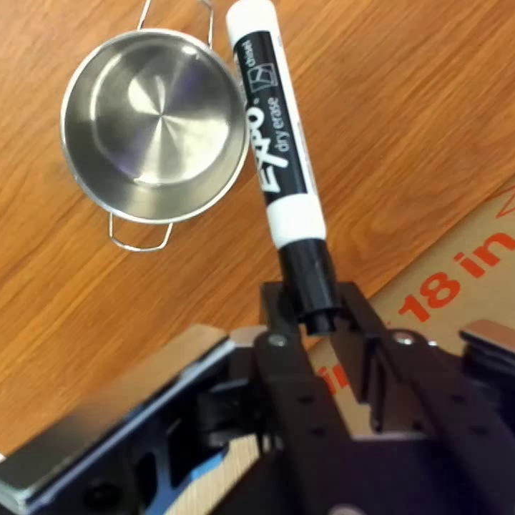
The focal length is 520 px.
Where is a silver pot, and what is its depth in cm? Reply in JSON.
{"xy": [154, 126], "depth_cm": 32.3}
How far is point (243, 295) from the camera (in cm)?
36.9
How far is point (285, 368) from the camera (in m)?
0.116
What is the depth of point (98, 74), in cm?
27.7
